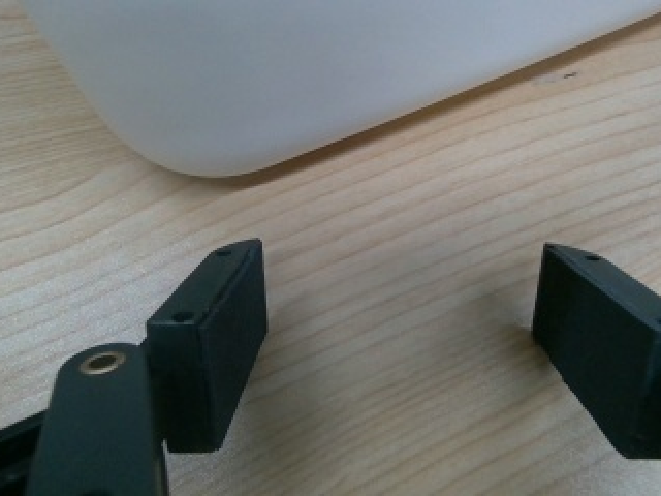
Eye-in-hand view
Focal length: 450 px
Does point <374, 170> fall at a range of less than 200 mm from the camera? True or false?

True

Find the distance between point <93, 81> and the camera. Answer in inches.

3.9 in

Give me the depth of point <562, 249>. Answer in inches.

3.3 in

